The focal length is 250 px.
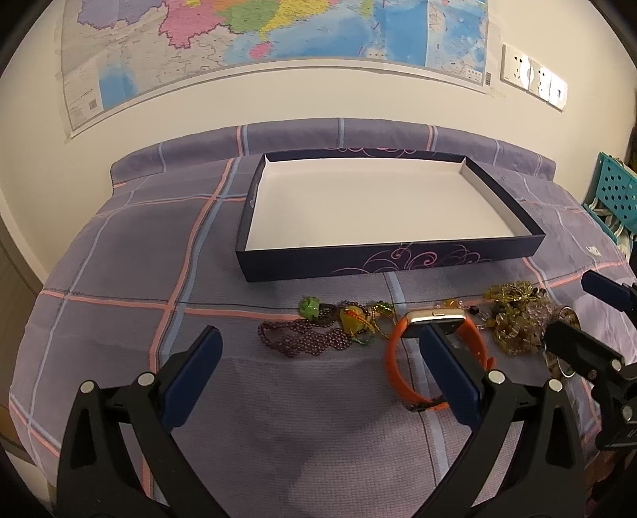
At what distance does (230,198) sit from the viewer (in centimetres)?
26.4

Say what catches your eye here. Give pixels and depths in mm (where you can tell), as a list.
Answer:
- shallow dark-blue box (358, 269): 180 mm
- teal perforated crate (613, 195)
- purple bead strand (303, 339)
- orange watch (398, 359)

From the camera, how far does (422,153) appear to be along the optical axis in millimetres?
299

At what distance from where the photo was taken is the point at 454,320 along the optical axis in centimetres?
13.0

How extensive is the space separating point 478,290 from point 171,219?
12.23 inches

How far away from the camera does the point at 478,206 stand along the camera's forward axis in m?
0.256

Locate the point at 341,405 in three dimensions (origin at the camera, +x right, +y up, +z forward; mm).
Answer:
(12, -81, 117)

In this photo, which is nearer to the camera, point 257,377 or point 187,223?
point 257,377

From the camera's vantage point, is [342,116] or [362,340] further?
[342,116]

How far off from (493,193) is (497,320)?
0.197 meters

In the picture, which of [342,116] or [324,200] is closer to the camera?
[324,200]

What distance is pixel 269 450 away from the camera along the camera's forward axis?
0.097 meters

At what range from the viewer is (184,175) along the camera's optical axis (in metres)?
0.312

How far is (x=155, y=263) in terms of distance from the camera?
192 mm

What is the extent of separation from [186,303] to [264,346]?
0.239ft

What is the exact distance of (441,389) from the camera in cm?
8.0

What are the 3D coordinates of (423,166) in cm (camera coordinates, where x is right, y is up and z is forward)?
(14.6, 12.9, 30.7)

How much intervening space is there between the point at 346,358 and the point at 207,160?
0.394 m
